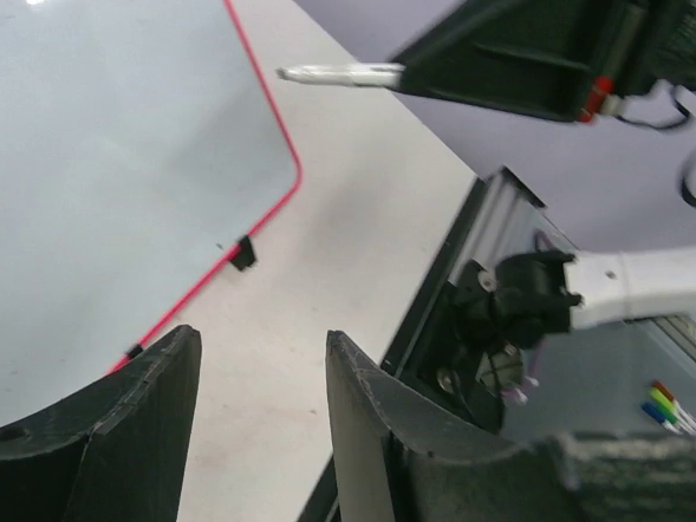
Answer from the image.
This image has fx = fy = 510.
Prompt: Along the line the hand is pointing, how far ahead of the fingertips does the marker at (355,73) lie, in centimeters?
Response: I'd say 12.7 cm.

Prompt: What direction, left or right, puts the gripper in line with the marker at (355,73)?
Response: Should be right.

